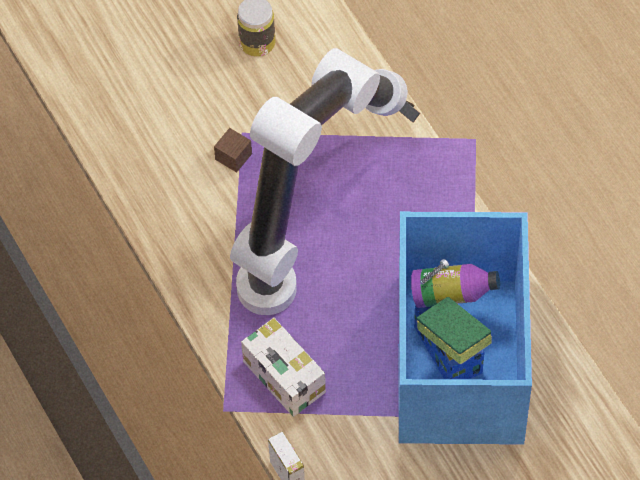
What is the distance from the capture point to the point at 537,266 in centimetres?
485.9

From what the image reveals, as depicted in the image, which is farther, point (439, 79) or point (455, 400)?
point (439, 79)

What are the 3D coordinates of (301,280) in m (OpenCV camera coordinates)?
(-0.031, 0.067, 4.175)

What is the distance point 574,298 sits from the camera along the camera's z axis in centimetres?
482.5

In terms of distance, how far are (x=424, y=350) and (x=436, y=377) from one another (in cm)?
5.2

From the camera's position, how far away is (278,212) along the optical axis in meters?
3.94

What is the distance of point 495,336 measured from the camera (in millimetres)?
4116

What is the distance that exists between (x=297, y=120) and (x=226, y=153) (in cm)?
45.5

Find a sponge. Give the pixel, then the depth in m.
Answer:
(454, 330), 3.951 m

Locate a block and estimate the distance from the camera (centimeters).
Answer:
[233, 150], 424.4 centimeters

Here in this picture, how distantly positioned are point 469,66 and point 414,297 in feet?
3.80

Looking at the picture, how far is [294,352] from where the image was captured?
13.218 feet

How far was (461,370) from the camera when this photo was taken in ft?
13.24

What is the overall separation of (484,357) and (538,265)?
789 millimetres

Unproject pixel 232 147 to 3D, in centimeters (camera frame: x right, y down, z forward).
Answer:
(-14.7, -15.5, 424.7)

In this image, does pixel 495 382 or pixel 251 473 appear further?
pixel 251 473

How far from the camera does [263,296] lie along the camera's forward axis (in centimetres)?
412.3

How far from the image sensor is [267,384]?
406.6cm

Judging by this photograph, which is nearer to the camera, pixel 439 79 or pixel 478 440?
pixel 478 440
